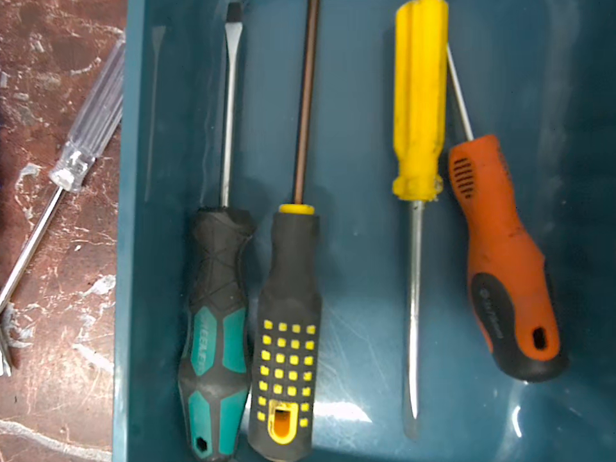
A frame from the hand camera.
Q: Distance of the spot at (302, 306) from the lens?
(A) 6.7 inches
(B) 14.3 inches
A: (A)
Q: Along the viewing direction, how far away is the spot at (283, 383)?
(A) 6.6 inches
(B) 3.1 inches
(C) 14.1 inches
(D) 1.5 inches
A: (A)
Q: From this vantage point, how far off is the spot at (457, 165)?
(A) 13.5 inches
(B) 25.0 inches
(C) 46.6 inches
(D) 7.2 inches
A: (D)
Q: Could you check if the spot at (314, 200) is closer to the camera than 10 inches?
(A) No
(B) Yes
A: (B)
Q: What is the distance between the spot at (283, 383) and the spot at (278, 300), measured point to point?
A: 1.2 inches
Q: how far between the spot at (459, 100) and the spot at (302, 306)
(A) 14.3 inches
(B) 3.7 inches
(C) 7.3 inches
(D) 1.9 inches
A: (B)
